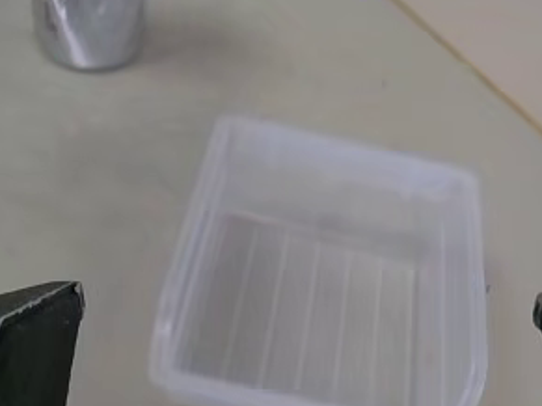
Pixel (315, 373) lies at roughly 26.0 cm from the camera.
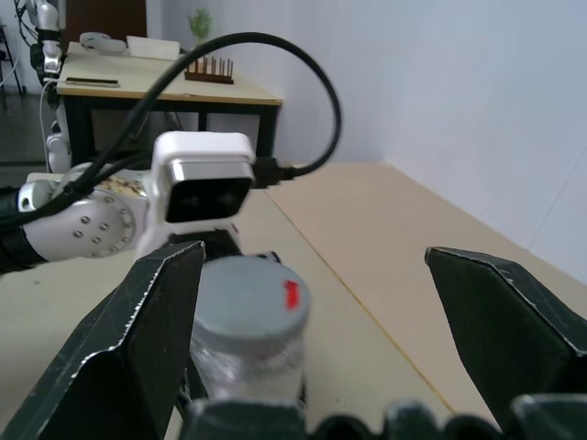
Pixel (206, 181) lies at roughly 17.3 cm from the camera.
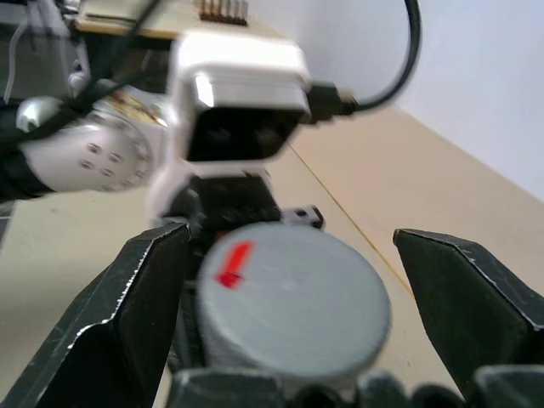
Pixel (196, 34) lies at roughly 11.2 cm from the camera.
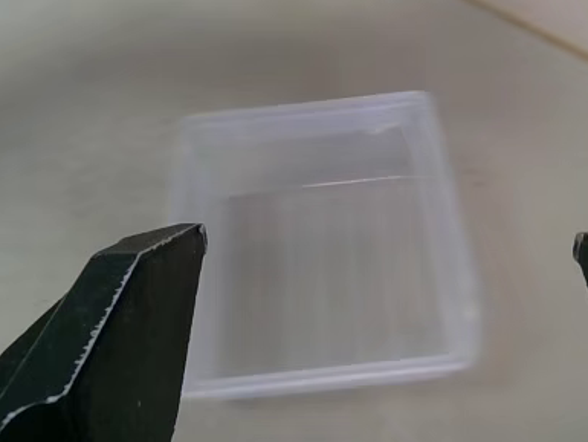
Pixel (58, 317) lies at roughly 6.9 cm from the camera.
